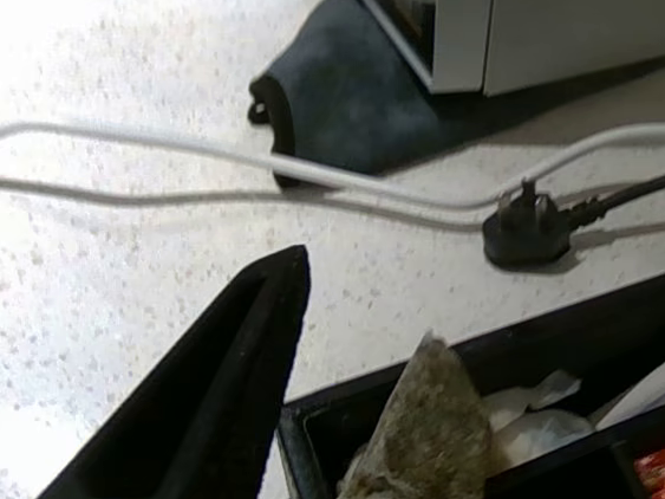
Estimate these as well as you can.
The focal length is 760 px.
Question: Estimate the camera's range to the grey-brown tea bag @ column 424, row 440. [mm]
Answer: 171 millimeters or so.

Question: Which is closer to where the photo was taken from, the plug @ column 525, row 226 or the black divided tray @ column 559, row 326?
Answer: The black divided tray is nearer.

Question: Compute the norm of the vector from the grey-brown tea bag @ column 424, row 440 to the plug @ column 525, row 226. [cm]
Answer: Straight line: 18.4 centimeters.

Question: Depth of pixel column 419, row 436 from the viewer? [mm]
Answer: About 171 millimeters.

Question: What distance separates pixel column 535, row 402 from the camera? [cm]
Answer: I'd estimate 21.1 centimeters.

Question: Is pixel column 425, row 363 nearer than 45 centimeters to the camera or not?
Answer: Yes.

